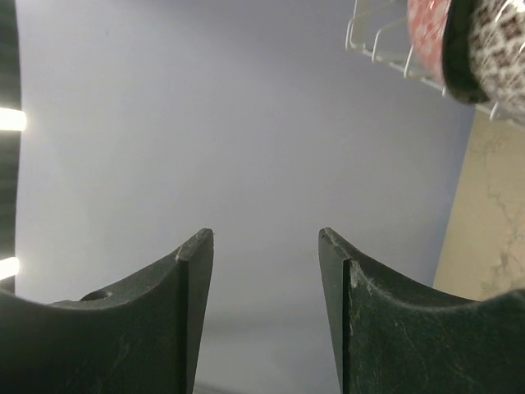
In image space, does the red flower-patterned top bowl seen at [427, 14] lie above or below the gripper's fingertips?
The red flower-patterned top bowl seen at [427, 14] appears above the gripper's fingertips in the image.
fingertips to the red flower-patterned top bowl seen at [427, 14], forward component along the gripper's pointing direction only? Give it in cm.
Moving straight along its axis, the tool tip reaches the level of the red flower-patterned top bowl seen at [427, 14] after 7.8 centimetres.
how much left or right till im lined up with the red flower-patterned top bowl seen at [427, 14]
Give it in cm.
The left/right gap between the gripper fingers and the red flower-patterned top bowl seen at [427, 14] measures 7.5 centimetres to the right.
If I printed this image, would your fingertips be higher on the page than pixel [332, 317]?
Yes.
